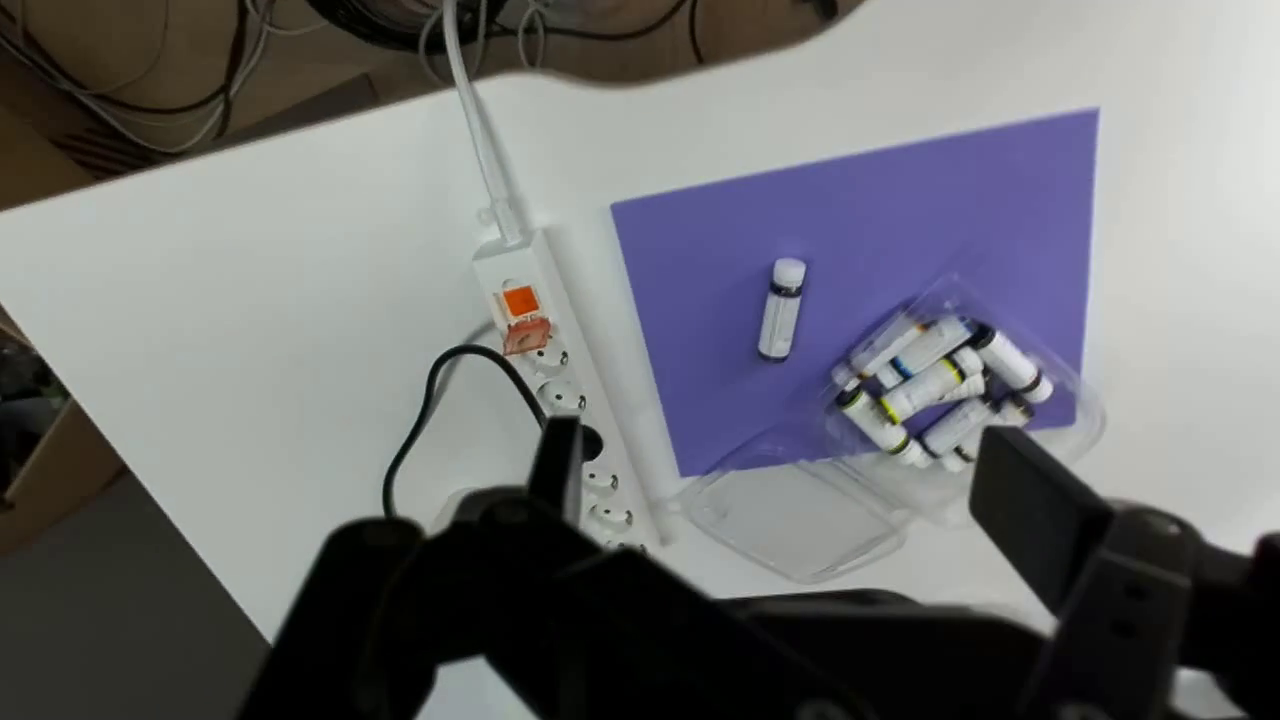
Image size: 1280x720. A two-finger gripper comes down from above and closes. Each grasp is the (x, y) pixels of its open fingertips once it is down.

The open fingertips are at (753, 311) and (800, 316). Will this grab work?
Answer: Yes

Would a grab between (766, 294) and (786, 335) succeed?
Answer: No

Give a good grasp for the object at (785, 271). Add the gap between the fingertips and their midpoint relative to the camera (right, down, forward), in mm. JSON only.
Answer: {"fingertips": [[750, 299], [808, 305]], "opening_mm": 43, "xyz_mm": [102, -46, 550]}

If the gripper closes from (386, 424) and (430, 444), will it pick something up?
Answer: No

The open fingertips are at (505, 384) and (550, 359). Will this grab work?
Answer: Yes

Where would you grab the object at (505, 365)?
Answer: [[427, 341], [458, 374]]

